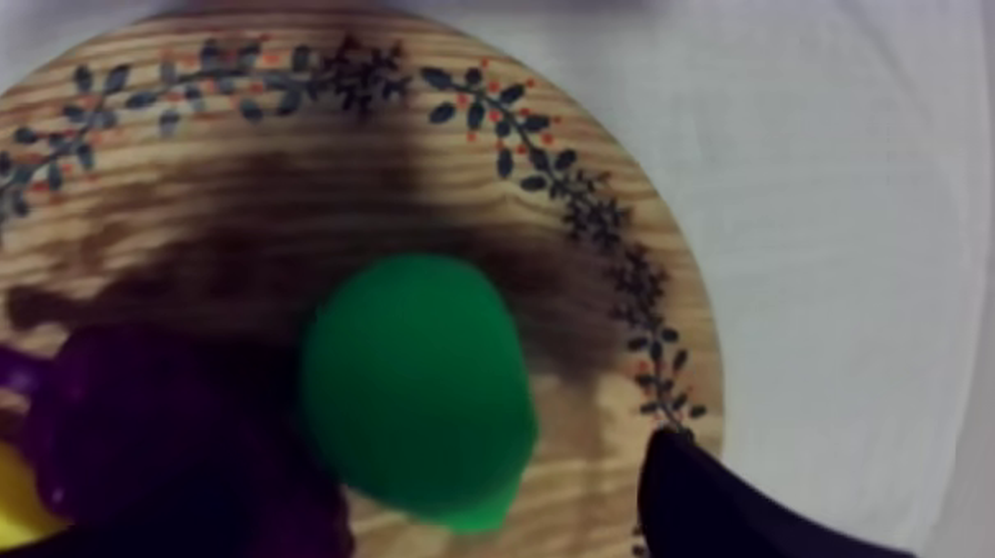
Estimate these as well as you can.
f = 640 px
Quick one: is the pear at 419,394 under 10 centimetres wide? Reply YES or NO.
YES
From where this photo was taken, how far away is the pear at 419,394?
13.9 centimetres
